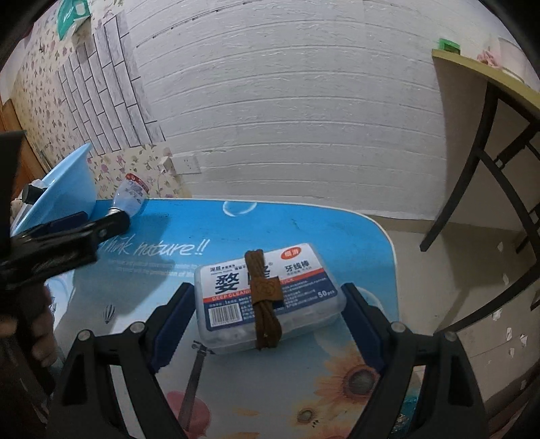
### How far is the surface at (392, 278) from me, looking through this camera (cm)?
12.7 cm

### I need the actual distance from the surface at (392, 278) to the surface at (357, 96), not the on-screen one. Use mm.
521 mm

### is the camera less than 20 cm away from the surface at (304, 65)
no

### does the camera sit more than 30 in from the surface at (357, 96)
no

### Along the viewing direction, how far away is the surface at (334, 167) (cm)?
63.4 cm

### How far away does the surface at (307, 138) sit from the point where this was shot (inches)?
22.7 in

